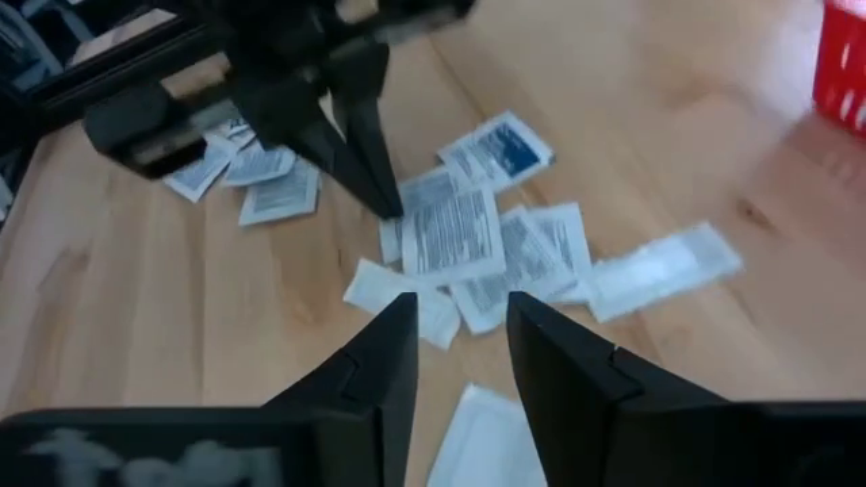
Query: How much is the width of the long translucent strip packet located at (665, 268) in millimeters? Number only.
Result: 24
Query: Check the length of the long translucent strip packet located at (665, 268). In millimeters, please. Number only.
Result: 60
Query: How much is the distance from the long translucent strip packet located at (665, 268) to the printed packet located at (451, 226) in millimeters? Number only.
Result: 97
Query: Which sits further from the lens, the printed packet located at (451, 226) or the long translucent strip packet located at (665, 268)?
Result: printed packet
